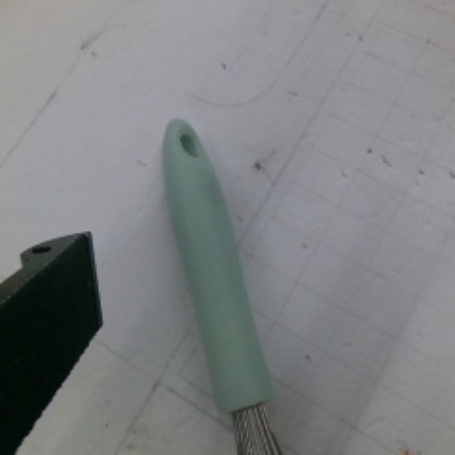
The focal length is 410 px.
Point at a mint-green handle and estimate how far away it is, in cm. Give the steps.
Pixel: (196, 205)
Edge pixels: (175, 119), (247, 406)
Span in the image = sqrt((247 - 175)^2 + (406 - 119)^2) = 296 px
True span ≈ 12.5 cm
Depth = focal length * true span / span in the image = 410 * 12.5 / 296 = 17.3 cm
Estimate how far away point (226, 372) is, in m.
0.152
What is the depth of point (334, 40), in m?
0.211
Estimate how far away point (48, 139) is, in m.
0.208
